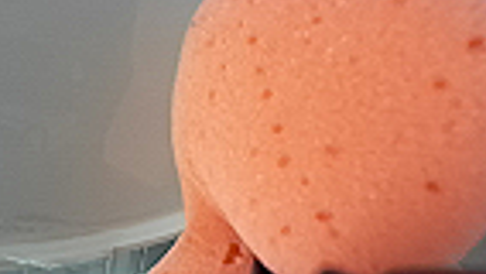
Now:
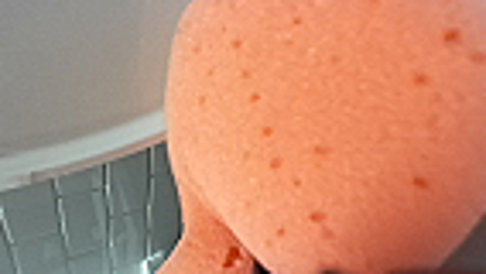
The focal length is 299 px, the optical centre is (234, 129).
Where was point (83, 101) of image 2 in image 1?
[154, 194]
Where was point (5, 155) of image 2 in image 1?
[97, 231]
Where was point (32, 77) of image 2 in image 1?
[124, 179]
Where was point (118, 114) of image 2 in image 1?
[174, 203]
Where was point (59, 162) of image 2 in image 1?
[133, 237]
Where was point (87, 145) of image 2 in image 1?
[152, 225]
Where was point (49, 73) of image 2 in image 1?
[135, 177]
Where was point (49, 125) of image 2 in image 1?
[128, 210]
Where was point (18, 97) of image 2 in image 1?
[113, 192]
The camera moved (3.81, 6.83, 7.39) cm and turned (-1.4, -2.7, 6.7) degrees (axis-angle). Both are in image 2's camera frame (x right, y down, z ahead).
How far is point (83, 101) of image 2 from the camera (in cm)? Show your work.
Same point in image 1: (154, 194)
Lens distortion: small
Corrected for the turn = (154, 194) rotated by (1.4, 2.7, -6.7) degrees = (177, 194)
Disparity in x = 177 - 83 = 94 px
Pixels from centre = 177 - 234 = -57 px
Depth = (focal length × move right - pixels from centre × move ahead) / disparity = (299 × 3.81 - (-57) × 7.39) / 94 = (1139.19 - (-421.23)) / 94 = 1560.42 / 94 = 16.6 cm
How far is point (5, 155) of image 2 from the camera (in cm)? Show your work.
Same point in image 1: (97, 231)
Lens distortion: small
Corrected for the turn = (97, 231) rotated by (1.4, 2.7, -6.7) degrees = (127, 235)
Disparity in x = 127 - 5 = 122 px
Pixels from centre = 127 - 234 = -107 px
Depth = (focal length × move right - pixels from centre × move ahead) / disparity = (299 × 3.81 - (-107) × 7.39) / 122 = (1139.19 - (-790.73)) / 122 = 1929.92 / 122 = 15.8 cm
